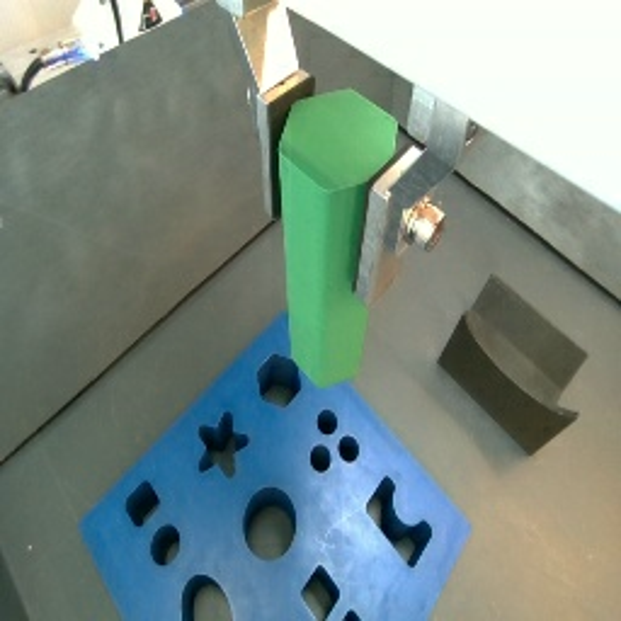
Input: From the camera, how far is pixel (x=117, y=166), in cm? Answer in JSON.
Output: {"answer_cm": 35.1}
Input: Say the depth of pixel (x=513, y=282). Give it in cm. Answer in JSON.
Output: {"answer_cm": 50.7}
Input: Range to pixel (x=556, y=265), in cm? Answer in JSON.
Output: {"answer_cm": 52.5}
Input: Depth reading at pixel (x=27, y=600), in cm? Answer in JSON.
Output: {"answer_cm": 32.3}
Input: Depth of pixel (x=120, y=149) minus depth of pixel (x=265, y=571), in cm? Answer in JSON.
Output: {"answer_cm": 4.9}
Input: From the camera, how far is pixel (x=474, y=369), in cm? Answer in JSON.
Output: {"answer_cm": 40.8}
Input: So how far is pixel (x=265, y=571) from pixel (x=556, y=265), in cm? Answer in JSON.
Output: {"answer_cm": 48.9}
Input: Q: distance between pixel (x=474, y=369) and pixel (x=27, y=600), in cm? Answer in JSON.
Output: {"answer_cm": 45.1}
